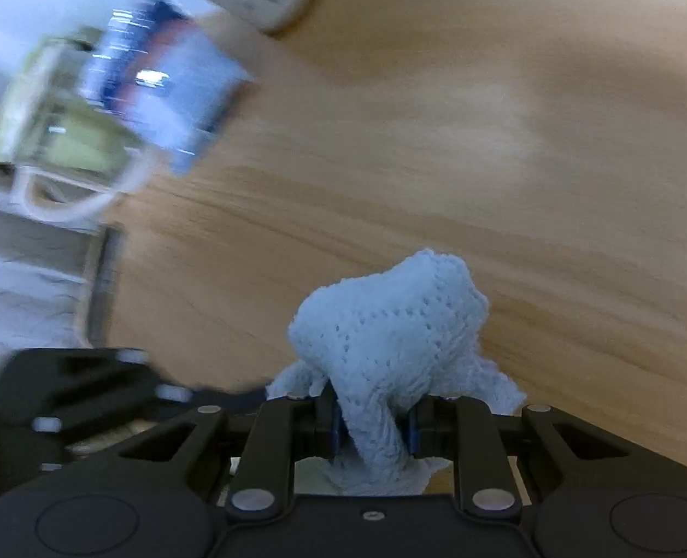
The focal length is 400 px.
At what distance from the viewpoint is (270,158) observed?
0.281 m

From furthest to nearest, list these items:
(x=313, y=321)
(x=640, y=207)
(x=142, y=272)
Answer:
(x=142, y=272) > (x=640, y=207) > (x=313, y=321)

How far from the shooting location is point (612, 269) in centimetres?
13.9

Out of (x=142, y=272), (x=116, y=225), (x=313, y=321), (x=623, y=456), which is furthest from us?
(x=116, y=225)

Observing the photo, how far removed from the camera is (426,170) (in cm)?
20.1

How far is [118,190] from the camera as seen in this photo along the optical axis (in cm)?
44.0

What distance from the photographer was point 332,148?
0.245 metres

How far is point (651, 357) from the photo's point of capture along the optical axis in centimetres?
12.4

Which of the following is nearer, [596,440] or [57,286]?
[596,440]

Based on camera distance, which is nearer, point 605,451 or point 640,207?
point 605,451

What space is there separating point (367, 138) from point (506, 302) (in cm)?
12.4

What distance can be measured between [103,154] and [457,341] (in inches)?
18.54

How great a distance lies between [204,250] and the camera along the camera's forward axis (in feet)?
1.028

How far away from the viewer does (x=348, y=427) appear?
10.0cm

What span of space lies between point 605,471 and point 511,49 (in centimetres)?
20.4

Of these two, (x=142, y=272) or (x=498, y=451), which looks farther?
(x=142, y=272)

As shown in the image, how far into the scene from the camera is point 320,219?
24.0 centimetres

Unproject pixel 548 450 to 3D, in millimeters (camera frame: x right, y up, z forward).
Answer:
(38, -32, 66)

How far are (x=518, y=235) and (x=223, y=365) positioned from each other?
0.685ft

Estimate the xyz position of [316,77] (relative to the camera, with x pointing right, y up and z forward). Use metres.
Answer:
(-0.021, 0.142, 0.269)

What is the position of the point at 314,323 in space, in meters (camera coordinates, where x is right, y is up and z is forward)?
(-0.008, -0.012, 0.111)

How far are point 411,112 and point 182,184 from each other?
0.237 meters

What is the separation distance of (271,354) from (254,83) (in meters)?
0.224
